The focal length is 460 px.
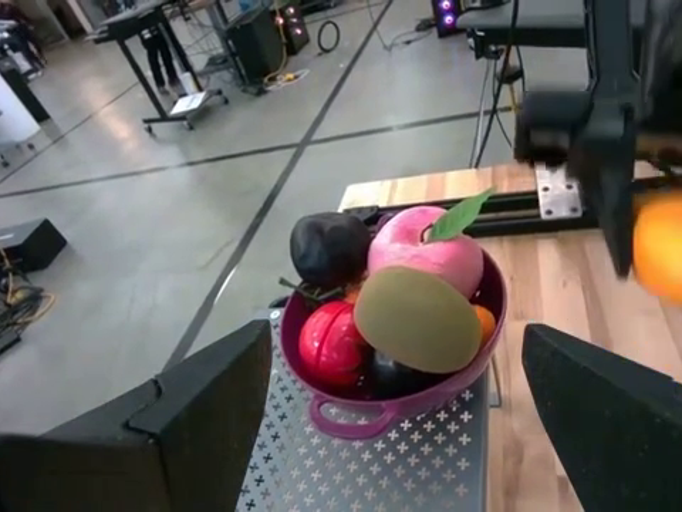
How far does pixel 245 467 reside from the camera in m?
0.091

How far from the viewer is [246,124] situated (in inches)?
146.53

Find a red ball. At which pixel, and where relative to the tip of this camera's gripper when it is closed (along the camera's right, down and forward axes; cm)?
[330,346], offset (-2.0, 3.6, 17.6)

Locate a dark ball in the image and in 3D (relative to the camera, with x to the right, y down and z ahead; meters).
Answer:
(328, 245), at (-0.008, -0.007, 0.305)

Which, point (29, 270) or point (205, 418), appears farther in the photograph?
point (29, 270)

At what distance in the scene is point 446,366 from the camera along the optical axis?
0.239m

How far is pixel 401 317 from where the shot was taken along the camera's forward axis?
241 mm

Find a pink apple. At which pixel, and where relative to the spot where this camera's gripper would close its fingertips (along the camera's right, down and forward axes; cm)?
[426,249], offset (3.9, -2.4, 17.1)

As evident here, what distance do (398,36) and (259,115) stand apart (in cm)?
160.4

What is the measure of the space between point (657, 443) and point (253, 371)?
2.76 inches

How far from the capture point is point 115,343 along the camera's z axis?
213.4 centimetres

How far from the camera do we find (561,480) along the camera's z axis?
374 mm

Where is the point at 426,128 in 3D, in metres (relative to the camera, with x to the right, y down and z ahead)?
(0.521, -0.768, 2.771)

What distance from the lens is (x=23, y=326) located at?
247.7 cm

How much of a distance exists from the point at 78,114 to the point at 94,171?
1.957 metres

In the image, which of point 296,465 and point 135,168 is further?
point 135,168

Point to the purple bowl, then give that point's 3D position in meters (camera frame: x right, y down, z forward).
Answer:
(387, 413), at (0.024, 0.081, 0.236)

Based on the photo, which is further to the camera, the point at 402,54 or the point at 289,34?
the point at 289,34

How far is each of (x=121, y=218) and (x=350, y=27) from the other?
10.625 feet

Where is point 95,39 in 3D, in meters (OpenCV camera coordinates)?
(-1.837, -1.626, 3.501)

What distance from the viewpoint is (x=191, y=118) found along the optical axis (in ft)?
13.798
